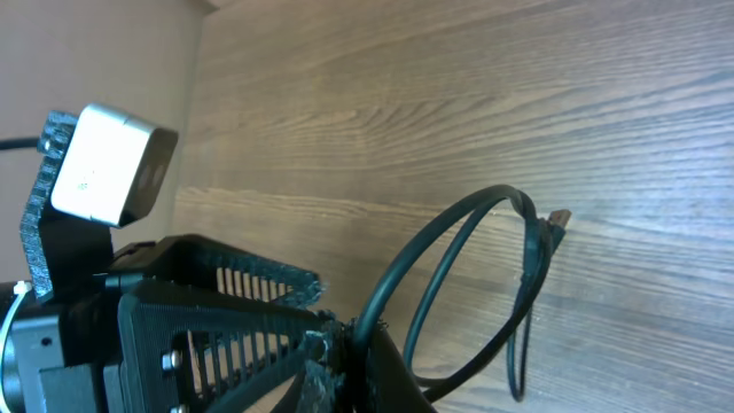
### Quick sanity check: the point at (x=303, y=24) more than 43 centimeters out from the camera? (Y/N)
Y

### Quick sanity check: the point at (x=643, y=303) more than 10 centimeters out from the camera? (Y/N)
Y

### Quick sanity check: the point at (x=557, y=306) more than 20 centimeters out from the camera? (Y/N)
Y

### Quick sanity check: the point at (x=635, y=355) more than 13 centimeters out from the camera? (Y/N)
Y

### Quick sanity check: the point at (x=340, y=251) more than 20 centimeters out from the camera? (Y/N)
Y

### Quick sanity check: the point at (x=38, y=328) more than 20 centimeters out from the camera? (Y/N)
N

